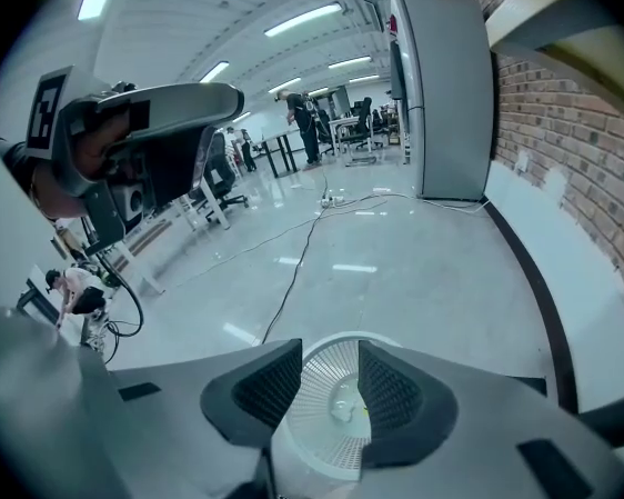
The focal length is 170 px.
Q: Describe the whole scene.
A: A robot gripper is held over a light-coloured wastebasket on a shiny pale floor in a large, bright workspace. Cables run across the floor, and a tall grey cabinet-like unit stands near the right-hand wall. Desks, office chairs and several people can be seen further back and to the left.
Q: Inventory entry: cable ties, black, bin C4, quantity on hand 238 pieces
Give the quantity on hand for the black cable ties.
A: 238 pieces
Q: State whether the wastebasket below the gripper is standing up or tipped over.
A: The wastebasket is standing upright.
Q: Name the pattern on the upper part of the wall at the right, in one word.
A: Brick
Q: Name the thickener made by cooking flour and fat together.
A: A roux
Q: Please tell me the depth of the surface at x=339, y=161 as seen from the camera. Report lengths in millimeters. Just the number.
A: 2933
